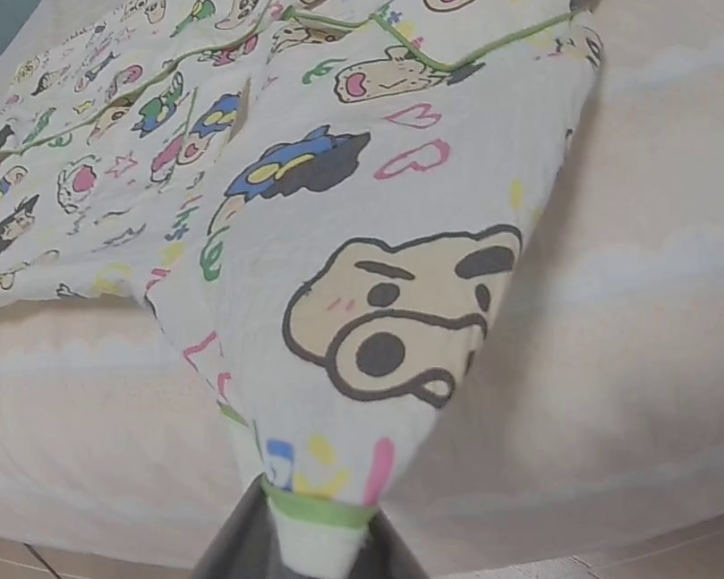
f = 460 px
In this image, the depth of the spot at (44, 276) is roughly 20.0 centimeters.
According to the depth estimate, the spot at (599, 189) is 14.9 centimeters from the camera.
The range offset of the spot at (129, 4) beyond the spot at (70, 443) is 23.7 centimeters.
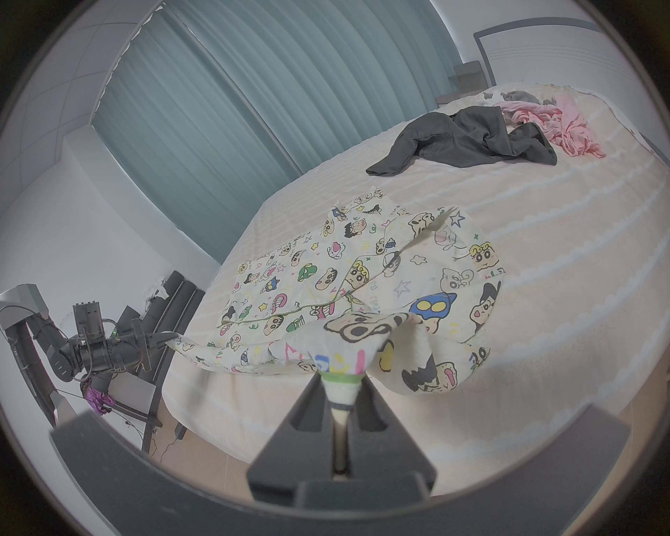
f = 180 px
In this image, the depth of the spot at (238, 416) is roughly 22.1 centimeters.
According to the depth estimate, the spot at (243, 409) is 22.4 centimeters from the camera.
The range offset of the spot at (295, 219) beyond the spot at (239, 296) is 18.8 centimeters.
